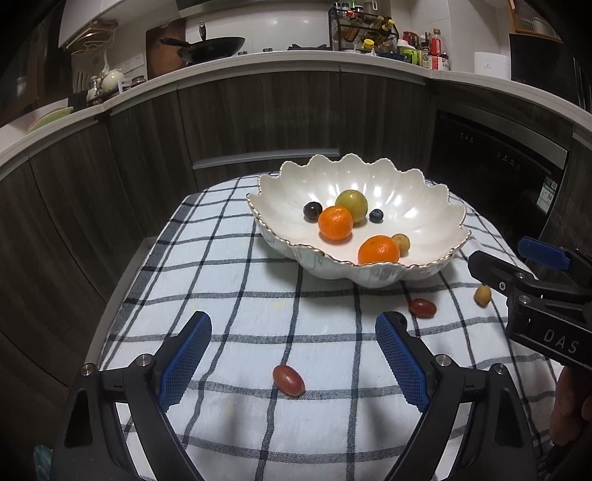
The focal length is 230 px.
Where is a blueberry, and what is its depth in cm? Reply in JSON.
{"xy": [377, 214], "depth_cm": 30.7}
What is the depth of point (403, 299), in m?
0.22
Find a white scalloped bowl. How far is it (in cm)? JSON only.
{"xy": [418, 209], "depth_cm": 30.7}
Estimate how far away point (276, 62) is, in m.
0.57
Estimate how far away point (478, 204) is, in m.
0.54
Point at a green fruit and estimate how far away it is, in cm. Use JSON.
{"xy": [352, 199], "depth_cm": 28.9}
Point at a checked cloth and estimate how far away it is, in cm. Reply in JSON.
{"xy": [348, 428], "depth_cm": 12.6}
